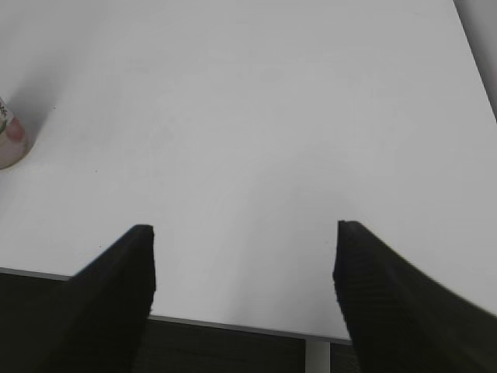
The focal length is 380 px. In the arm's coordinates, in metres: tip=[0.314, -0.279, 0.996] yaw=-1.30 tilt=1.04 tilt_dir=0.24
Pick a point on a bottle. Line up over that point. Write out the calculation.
Bottle: pixel (14, 148)
Going straight down, the gripper lands at: (227, 367)
Gap right in the picture ≈ -0.220 m
Gap up in the picture ≈ 0.202 m
Picture right, in the arm's axes = (cos(yaw), sin(yaw)) = (cos(-1.30), sin(-1.30)) = (0.267, -0.964)
Picture up, in the arm's axes = (-sin(yaw), cos(yaw)) = (0.964, 0.267)
Move = gap right × picture right + gap up × picture up = -0.220 × (0.267, -0.964) + 0.202 × (0.964, 0.267) = (0.136, 0.266) m
Target = tip + move = (0.314, -0.279) + (0.136, 0.266) = (0.450, -0.013) m
Distance to move = √(0.136² + 0.266²) = 0.299 m
Lined up before the move (within 0.02 m)? 0.299 ≥ 0.02, so no
